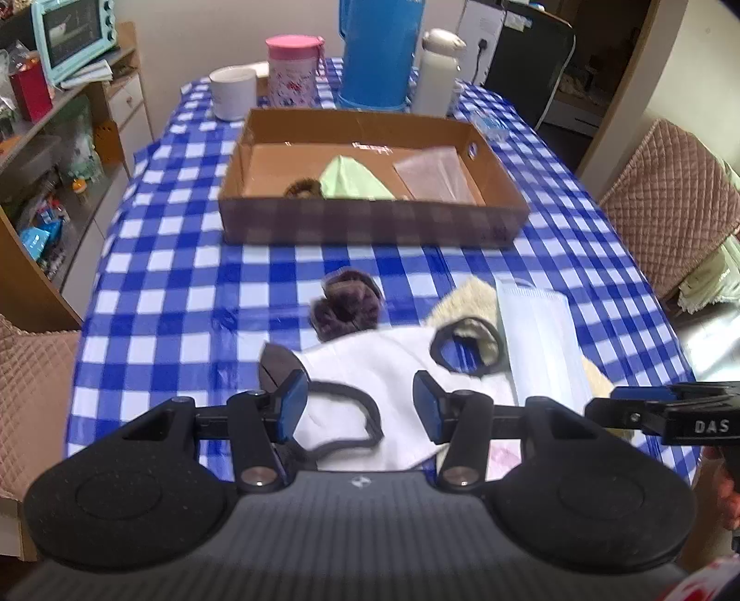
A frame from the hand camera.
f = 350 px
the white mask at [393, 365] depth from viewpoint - 25.6 centimetres
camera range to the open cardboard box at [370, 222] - 34.7 centimetres
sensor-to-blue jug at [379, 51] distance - 46.3 centimetres
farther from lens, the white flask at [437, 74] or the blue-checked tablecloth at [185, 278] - The white flask
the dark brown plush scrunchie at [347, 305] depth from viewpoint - 29.1 centimetres
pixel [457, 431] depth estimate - 7.9 centimetres
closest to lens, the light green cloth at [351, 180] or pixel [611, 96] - The light green cloth at [351, 180]
